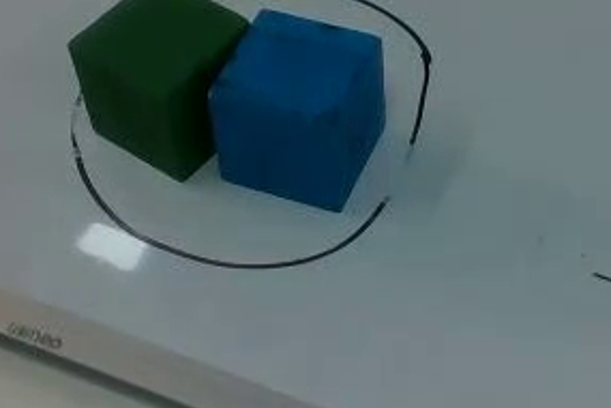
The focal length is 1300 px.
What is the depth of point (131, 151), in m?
0.512
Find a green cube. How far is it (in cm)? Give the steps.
Location: (148, 61)
Endpoints: (82, 32), (206, 96)
Size in pixels = √((206 − 82)² + (96 − 32)²) = 140 px
Actual size ≈ 5.4 cm
Distance from the camera = focal length × actual size / size in pixels = 1300 × 5.4 / 140 = 50.1 cm
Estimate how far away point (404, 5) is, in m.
0.570
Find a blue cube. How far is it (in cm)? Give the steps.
Location: (296, 99)
Endpoints: (272, 194), (321, 25)
Size in pixels = √((321 − 272)² + (194 − 25)²) = 176 px
Actual size ≈ 6.6 cm
Distance from the camera = focal length × actual size / size in pixels = 1300 × 6.6 / 176 = 48.8 cm
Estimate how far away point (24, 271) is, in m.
0.479
